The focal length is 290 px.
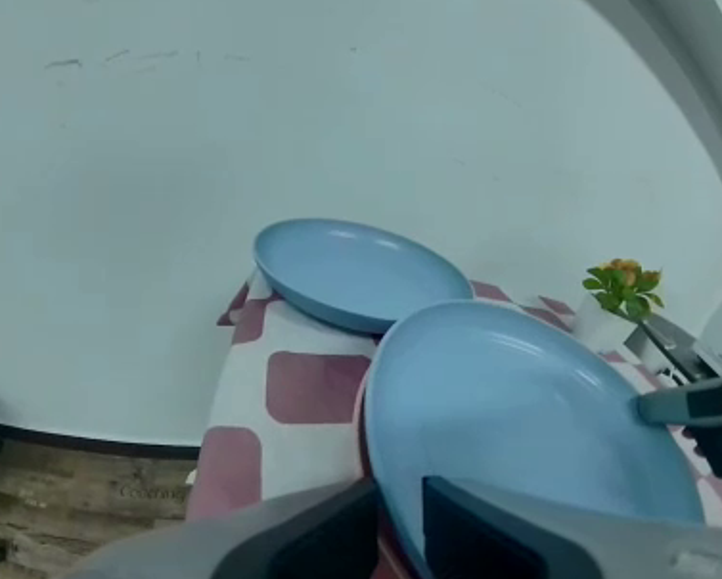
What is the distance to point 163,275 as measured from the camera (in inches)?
18.64

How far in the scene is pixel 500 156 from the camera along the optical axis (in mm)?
483

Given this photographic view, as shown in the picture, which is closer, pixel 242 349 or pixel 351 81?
pixel 242 349

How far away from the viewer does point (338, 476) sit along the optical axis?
0.133 m

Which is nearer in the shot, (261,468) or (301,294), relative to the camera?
(261,468)

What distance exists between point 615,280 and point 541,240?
292 mm

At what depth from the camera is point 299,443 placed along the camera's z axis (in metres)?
0.146

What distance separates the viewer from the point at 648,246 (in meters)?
0.650

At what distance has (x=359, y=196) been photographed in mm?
480

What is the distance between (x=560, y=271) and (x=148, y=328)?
3.076ft

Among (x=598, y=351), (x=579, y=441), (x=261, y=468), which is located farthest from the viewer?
(x=598, y=351)

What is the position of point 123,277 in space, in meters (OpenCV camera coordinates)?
(-0.432, -0.034, 0.458)

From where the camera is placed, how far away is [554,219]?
1.841 feet

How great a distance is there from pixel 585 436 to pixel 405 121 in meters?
0.477

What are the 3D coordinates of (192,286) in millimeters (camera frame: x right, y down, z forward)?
(-305, -11, 494)

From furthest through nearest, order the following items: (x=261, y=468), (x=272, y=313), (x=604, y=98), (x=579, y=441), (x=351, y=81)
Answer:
(x=604, y=98), (x=351, y=81), (x=272, y=313), (x=579, y=441), (x=261, y=468)

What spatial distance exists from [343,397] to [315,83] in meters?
0.435

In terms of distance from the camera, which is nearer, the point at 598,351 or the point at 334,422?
the point at 334,422

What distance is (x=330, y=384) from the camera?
19.1 centimetres

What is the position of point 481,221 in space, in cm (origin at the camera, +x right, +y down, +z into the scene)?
(23.4, -13.8, 53.7)

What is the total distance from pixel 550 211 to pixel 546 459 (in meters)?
0.572

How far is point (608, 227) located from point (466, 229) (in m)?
0.429

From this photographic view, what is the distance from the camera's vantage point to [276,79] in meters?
0.379
